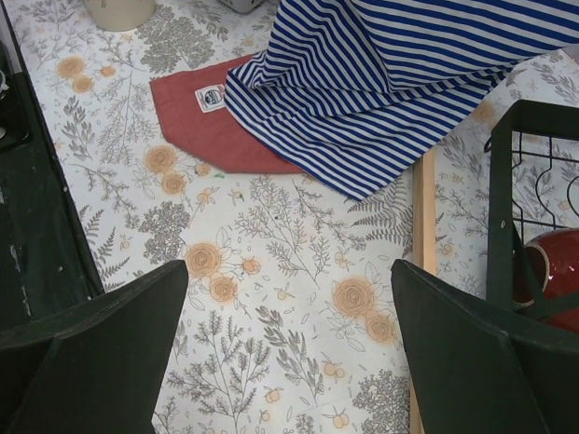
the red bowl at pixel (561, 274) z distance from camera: 303 millimetres.
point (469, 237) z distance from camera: 420 millimetres.
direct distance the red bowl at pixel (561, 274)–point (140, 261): 410 millimetres.
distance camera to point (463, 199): 439 millimetres.
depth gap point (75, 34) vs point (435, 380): 445 millimetres.
